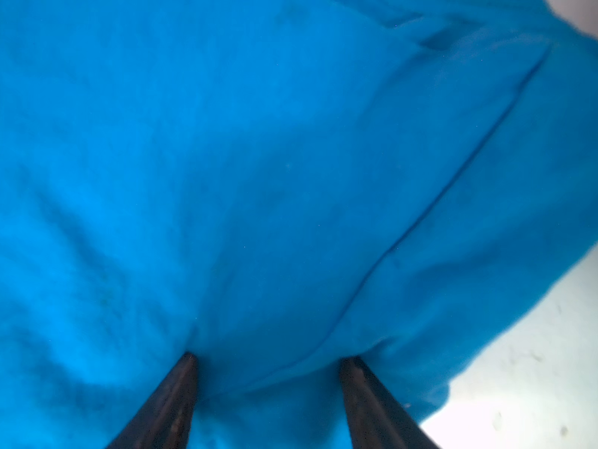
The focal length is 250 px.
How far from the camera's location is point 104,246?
0.083 m

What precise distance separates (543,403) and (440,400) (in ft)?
0.129

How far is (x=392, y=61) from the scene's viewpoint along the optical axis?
0.088 meters

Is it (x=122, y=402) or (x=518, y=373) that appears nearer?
(x=122, y=402)

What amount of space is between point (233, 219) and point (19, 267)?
0.079 metres

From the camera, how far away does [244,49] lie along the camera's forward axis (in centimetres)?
8.5

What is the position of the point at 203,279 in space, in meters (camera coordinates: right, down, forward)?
(-0.036, 0.019, 0.089)

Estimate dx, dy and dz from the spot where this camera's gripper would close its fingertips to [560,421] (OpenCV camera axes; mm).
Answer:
(112, 20, 17)

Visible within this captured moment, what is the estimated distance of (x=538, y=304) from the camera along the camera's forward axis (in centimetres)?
10.9

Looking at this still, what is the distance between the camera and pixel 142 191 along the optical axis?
3.32 inches

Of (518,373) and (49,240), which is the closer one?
(49,240)

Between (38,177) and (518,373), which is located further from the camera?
(518,373)

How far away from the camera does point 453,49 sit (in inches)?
3.51

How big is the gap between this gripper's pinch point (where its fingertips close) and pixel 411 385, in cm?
5.4

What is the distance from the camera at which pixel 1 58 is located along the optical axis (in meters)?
0.076

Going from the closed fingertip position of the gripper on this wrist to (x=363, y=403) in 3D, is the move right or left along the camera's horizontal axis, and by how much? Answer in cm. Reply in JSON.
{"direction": "right", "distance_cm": 3.2}

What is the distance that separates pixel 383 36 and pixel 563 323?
120mm

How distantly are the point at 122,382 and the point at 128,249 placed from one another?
4.7cm

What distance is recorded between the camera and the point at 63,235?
0.080 m

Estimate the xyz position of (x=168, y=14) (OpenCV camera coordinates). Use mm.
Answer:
(-45, -68, 81)

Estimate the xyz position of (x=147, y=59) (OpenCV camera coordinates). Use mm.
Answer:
(-54, -55, 82)

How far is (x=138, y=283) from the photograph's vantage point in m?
0.085

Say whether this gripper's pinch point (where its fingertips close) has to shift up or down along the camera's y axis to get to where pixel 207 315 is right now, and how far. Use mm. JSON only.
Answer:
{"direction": "up", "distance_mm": 18}

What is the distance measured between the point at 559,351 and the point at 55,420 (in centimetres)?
19.1
